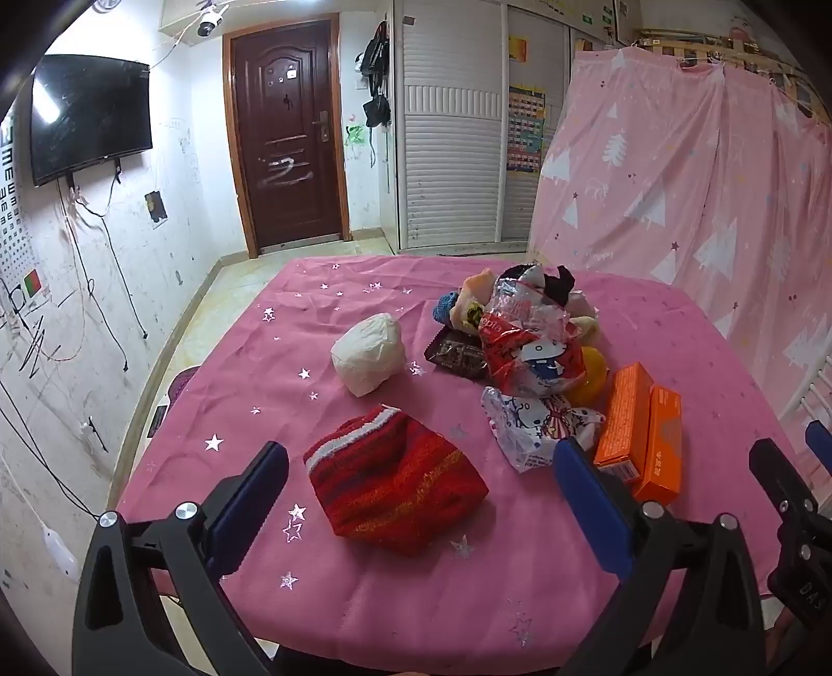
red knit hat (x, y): (395, 489)
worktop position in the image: (519, 597)
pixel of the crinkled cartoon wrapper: (530, 424)
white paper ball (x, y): (368, 354)
